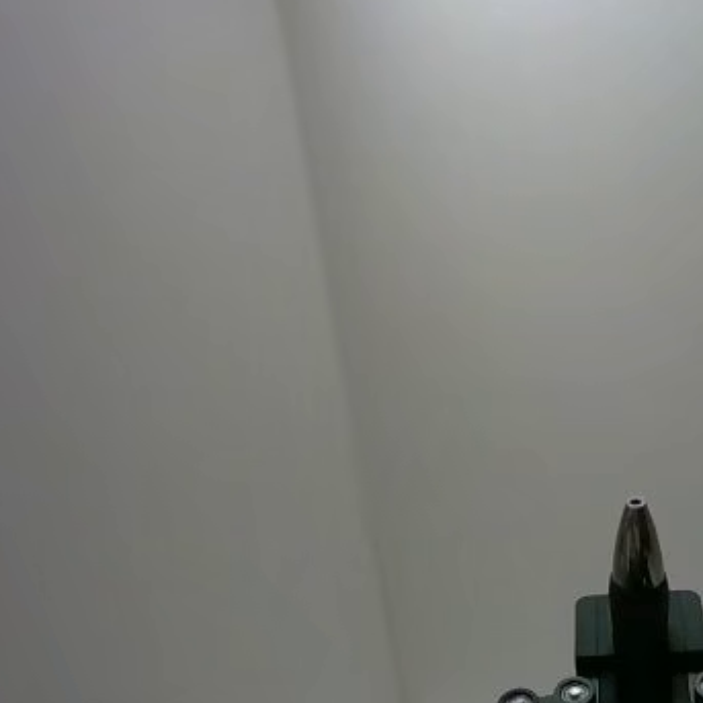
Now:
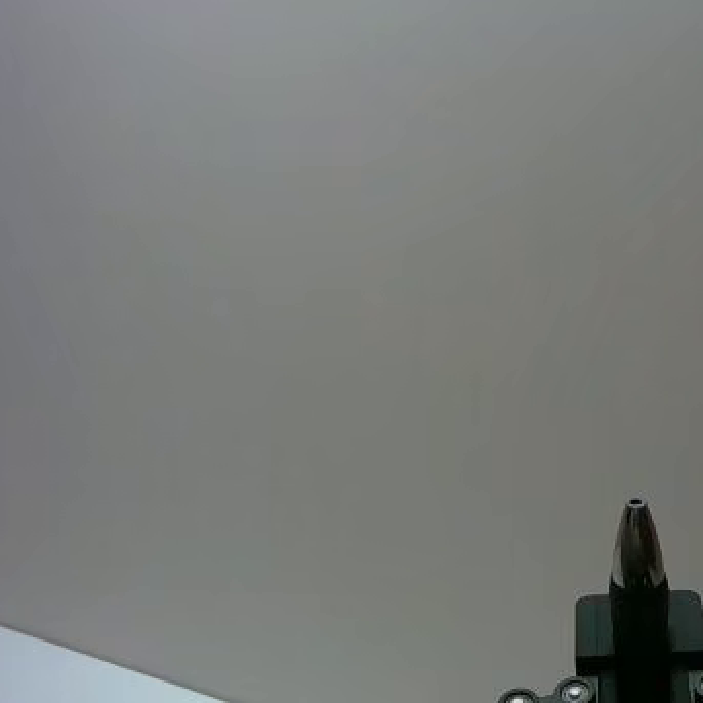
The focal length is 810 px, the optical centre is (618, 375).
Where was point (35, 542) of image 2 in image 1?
[460, 692]
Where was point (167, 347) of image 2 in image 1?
[542, 537]
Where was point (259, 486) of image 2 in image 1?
hidden
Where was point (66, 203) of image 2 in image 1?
[457, 427]
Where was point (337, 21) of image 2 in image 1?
[643, 269]
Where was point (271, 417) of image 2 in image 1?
hidden
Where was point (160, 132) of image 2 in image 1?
[519, 368]
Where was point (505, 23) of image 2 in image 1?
out of view
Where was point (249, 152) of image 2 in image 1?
[587, 379]
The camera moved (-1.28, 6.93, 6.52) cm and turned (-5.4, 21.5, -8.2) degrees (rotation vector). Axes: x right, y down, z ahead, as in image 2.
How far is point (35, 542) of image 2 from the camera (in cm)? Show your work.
In image 1: (460, 692)
Lens distortion: too large to triangulate
Depth by eye ~ 70.8 cm
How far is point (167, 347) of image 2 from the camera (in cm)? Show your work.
In image 1: (542, 537)
Lens distortion: small
Without the rotation = (542, 537) rotated by (5.4, -21.5, 8.2) degrees = (192, 436)
Shift in y = 436 - 347 = 89 px
Pixels from centre = 436 - 375 = 61 px
Depth = (focal length * move down - pixels from centre * move ahead) / shift = (810 * 6.93 - 61 * 6.52) / 89 = (5613.3 - 397.72) / 89 = 5215.58 / 89 = 58.6 cm
